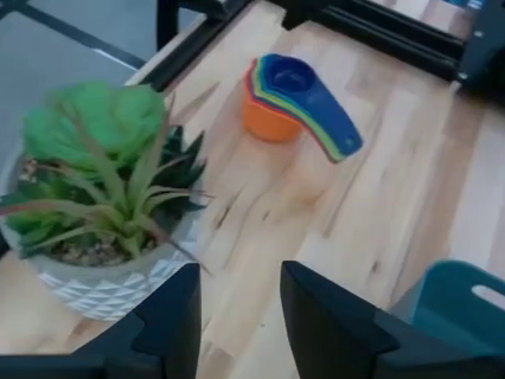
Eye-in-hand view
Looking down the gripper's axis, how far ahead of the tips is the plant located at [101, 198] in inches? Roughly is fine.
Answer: 4 inches.
